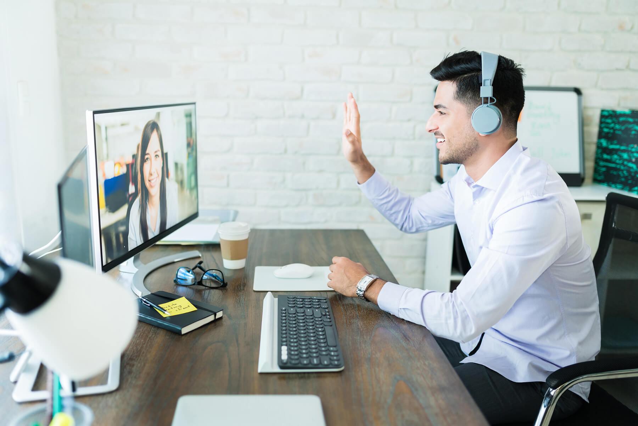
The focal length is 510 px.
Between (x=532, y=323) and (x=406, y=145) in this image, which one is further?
(x=406, y=145)

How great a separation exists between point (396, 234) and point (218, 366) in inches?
66.5

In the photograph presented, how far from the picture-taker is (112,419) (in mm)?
726

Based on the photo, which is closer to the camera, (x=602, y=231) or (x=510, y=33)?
(x=602, y=231)

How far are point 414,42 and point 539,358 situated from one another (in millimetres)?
1539

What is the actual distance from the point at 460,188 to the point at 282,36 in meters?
1.15

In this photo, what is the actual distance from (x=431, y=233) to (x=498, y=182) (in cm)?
113

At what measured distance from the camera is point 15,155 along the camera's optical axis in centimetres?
168

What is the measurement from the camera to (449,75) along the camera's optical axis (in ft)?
4.51

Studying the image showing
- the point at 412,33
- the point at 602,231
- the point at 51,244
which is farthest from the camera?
the point at 412,33

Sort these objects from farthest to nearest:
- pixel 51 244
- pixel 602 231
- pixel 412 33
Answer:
pixel 412 33, pixel 51 244, pixel 602 231

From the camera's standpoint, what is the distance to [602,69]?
93.4 inches

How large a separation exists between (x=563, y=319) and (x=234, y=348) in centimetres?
77

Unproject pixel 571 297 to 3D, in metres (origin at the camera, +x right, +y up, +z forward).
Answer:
(0.60, -0.20, 1.22)

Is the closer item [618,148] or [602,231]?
[602,231]

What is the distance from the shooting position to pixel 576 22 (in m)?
2.31

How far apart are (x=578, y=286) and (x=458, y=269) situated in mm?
1031

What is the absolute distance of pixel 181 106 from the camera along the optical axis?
1465 millimetres

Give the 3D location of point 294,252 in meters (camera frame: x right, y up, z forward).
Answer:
(-0.08, -0.12, 1.61)

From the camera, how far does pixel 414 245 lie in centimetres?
250

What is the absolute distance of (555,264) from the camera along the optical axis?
119cm

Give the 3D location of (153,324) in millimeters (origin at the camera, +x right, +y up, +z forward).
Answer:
(-333, -224, 1037)

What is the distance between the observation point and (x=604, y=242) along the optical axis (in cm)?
137
